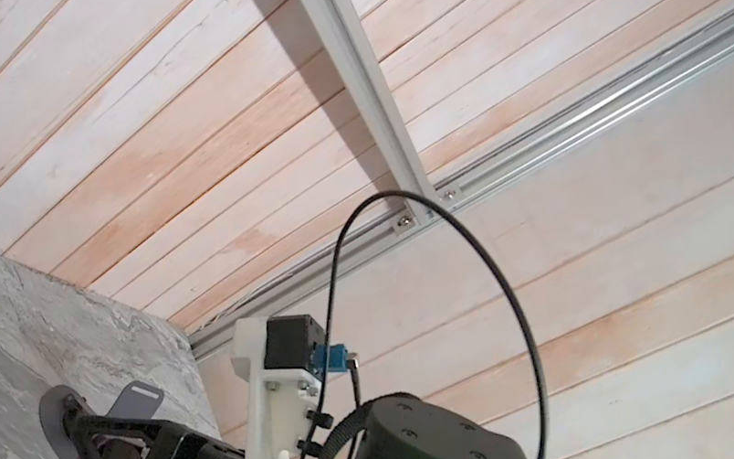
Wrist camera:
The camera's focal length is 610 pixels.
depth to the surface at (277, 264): 89.3cm.
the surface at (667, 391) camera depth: 81.6cm.
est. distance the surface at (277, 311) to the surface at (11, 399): 49.0cm.
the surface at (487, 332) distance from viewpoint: 87.1cm.
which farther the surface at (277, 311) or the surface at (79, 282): The surface at (277, 311).
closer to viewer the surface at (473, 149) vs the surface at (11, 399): The surface at (11, 399).
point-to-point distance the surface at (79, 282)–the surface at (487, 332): 52.0cm.
